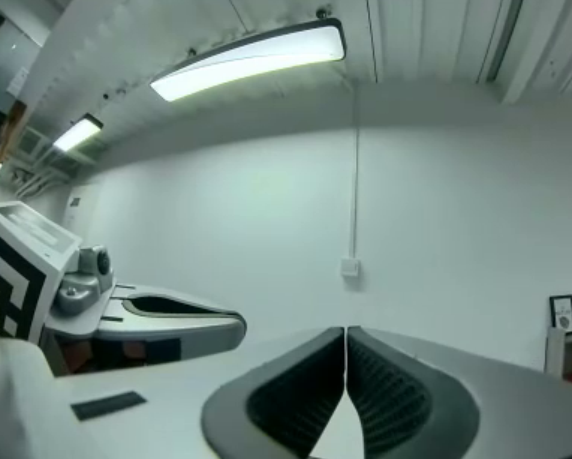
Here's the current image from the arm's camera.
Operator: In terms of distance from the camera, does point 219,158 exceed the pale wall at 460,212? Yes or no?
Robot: Yes.
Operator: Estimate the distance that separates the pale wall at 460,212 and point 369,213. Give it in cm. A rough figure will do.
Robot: 48 cm.
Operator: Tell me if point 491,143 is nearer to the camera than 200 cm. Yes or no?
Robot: Yes.
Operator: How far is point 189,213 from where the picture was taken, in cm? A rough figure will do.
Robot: 169 cm.
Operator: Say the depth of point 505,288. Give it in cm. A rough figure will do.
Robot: 73 cm.
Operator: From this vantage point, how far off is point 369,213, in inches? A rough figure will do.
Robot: 44 in.
